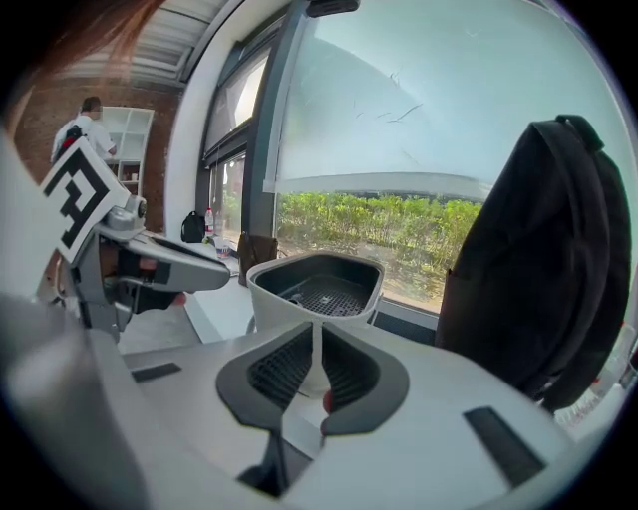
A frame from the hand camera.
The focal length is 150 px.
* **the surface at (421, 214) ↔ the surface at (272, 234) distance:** 57.2 cm
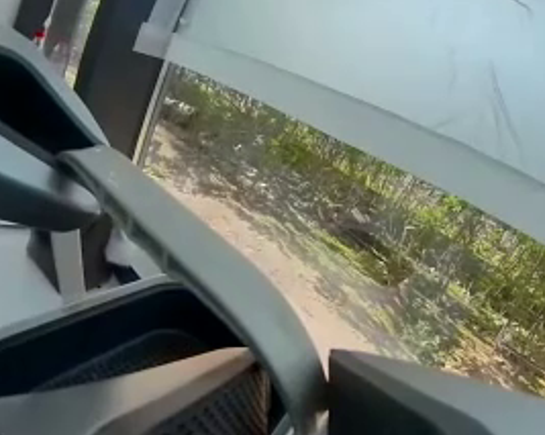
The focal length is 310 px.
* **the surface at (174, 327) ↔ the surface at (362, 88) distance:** 31.8 cm
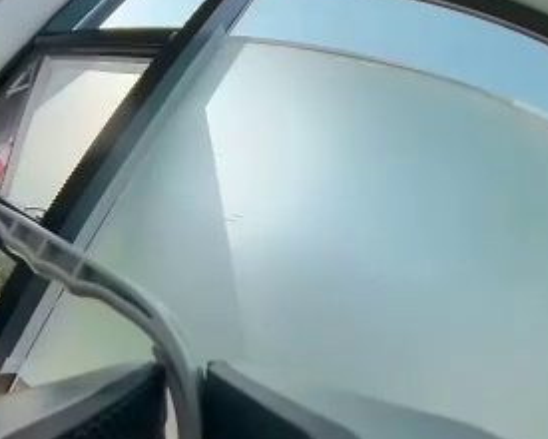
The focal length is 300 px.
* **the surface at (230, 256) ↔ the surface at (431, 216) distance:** 46.2 cm
